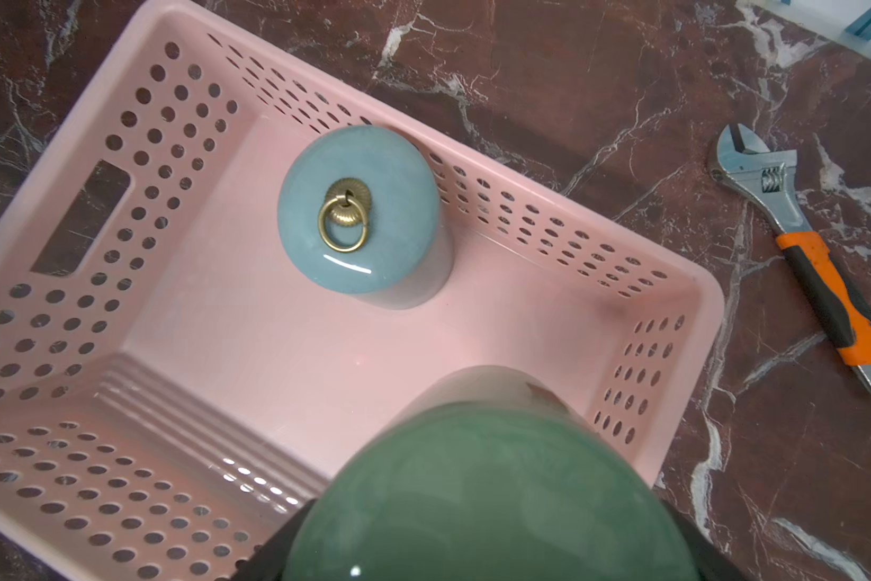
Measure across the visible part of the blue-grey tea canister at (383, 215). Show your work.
Actual span ≈ 7.8 cm
Opposite edges: (283, 245), (439, 199)
Span in pixels = √((439 − 283)² + (245 − 199)²) = 163 px
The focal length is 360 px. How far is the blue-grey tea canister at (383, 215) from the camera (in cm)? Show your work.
Depth = focal length × actual span / span in pixels = 360 × 7.8 / 163 = 17.2 cm
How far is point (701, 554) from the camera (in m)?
0.07
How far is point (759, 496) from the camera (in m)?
0.24
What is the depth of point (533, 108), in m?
0.27
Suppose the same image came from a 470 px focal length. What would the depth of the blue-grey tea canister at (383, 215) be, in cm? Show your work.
Depth = focal length × actual span / span in pixels = 470 × 7.8 / 163 = 22.5 cm
